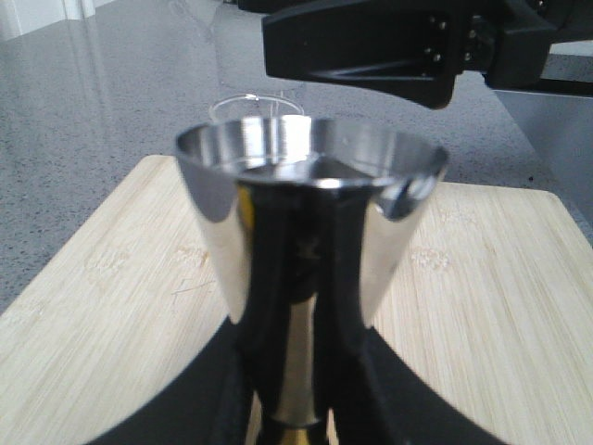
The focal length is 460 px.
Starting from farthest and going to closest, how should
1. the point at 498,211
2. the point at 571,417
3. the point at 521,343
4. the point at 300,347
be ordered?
the point at 498,211 > the point at 521,343 > the point at 571,417 > the point at 300,347

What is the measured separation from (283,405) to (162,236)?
0.172m

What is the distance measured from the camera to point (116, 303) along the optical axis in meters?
0.202

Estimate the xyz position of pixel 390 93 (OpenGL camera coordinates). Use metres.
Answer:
(0.036, 0.043, -0.178)

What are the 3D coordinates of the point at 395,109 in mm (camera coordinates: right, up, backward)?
(99, 95, -464)

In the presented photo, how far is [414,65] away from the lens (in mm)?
178

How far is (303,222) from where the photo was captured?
0.059 m

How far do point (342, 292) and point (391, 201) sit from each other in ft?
0.053

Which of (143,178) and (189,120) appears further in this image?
(189,120)

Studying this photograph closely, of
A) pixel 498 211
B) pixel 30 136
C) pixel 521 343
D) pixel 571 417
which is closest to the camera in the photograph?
pixel 571 417

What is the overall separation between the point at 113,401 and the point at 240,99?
0.347 metres

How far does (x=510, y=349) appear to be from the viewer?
0.189 meters

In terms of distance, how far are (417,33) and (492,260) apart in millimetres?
125

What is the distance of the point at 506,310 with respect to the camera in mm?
208

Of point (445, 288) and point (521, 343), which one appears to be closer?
point (521, 343)

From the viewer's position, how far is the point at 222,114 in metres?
0.428

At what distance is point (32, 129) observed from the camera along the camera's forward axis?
0.389 meters

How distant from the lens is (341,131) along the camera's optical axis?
0.105 metres

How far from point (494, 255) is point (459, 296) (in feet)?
0.137

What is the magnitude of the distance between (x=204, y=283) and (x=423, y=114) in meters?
0.321

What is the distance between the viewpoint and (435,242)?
248 millimetres

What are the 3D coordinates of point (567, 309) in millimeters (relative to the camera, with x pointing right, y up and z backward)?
(123, -48, -210)

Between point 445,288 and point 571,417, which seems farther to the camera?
point 445,288
